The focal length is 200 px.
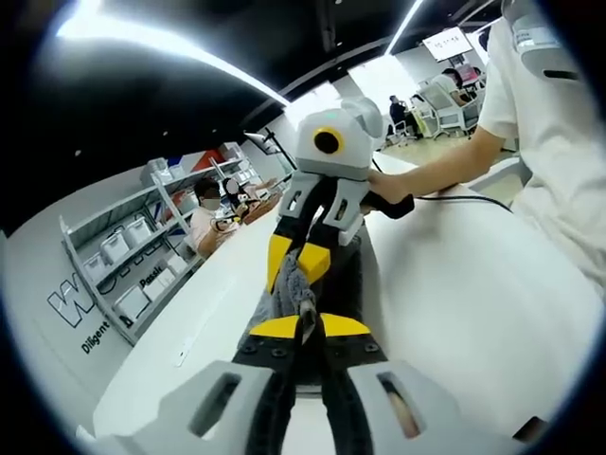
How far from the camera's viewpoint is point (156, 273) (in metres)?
2.193

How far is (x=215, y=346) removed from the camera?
274 mm

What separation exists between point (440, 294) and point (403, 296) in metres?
0.040

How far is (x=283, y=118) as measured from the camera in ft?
18.754

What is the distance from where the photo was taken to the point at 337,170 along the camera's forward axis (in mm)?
176

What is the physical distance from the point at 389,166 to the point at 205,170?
3.549 m

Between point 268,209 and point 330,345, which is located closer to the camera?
point 330,345

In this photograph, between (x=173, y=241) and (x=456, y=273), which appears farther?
(x=173, y=241)

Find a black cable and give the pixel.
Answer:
[463, 197]

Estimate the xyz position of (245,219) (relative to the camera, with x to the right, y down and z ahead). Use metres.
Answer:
(-0.448, -0.059, 1.430)

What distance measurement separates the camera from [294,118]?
18.639ft

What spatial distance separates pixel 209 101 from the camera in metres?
3.069

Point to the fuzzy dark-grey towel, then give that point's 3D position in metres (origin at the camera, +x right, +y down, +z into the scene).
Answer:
(294, 284), at (-0.008, 0.039, 0.131)

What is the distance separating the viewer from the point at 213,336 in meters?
0.307

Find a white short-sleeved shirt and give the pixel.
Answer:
[554,123]

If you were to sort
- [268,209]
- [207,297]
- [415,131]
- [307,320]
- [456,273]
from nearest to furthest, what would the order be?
[307,320] < [456,273] < [207,297] < [268,209] < [415,131]

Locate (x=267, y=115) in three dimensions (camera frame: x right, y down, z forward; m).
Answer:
(-1.208, -3.478, 5.428)

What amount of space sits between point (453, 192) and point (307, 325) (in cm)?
30.0

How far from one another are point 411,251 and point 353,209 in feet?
0.382

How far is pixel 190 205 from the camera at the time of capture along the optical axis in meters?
2.772
